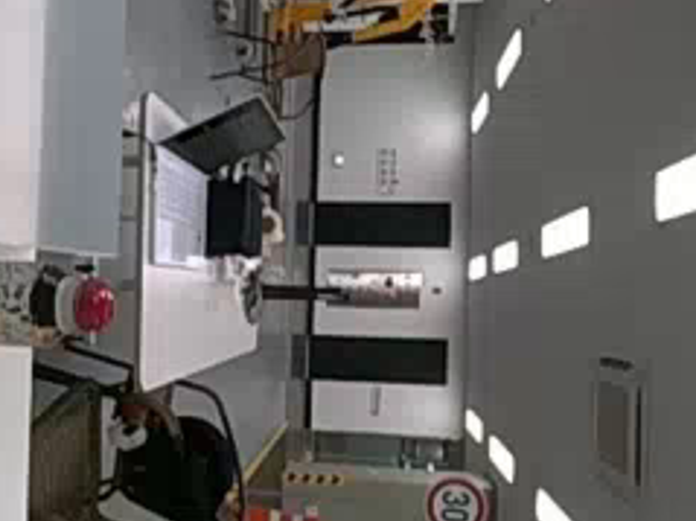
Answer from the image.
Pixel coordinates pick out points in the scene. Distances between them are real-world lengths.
**What is the direct line distance between the spot at (662,315) and the spot at (199,138)? Answer in a sentence.**
It comes to 2.93 metres.

**How far away from the viewer does the spot at (694,309) sit? Tell me briefly.**
Around 3.14 metres.

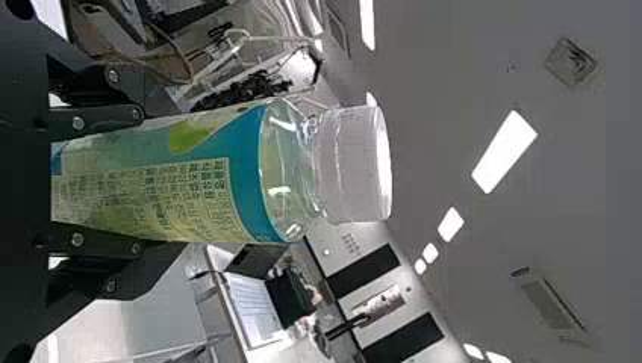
**What is the direct line distance between the spot at (339,248) and the spot at (342,300)? Answer in a sentence.**
It comes to 1.16 metres.

**How far away from the viewer does the spot at (359,236) sit? Tell me briefly.**
Around 7.82 metres.

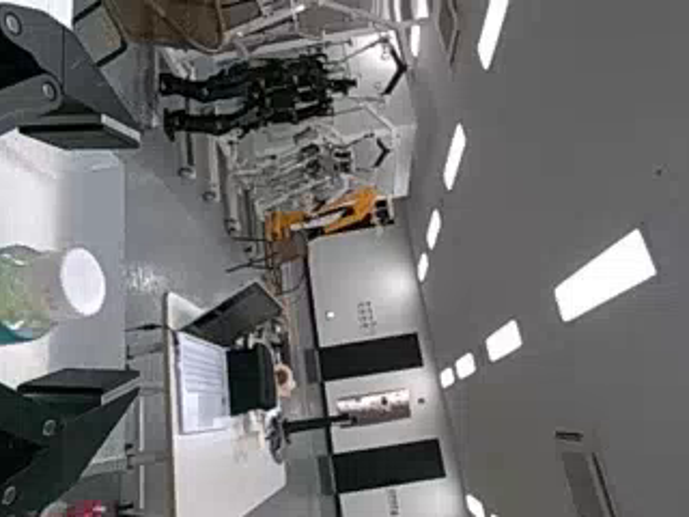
**What is the direct line distance between the spot at (145,233) and the spot at (222,431)? Answer in a sentence.**
It comes to 1.74 metres.

**How far away from the viewer does the spot at (552,365) sit? Tell me briefly.**
Around 3.74 metres.

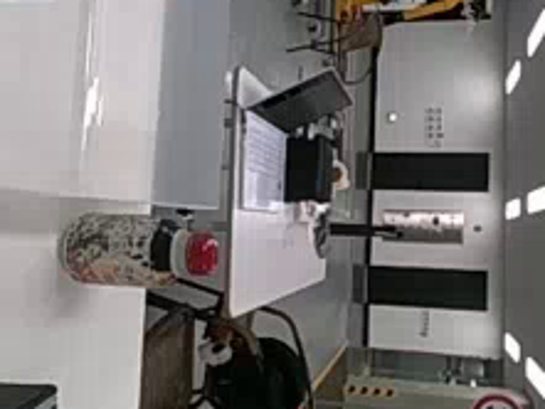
**What is the direct line distance between the spot at (257,289) and the spot at (1,299)? Answer in a sentence.**
It comes to 1.01 metres.

**How far away from the viewer does the spot at (1,304) sit? Tell me briefly.**
Around 0.42 metres.

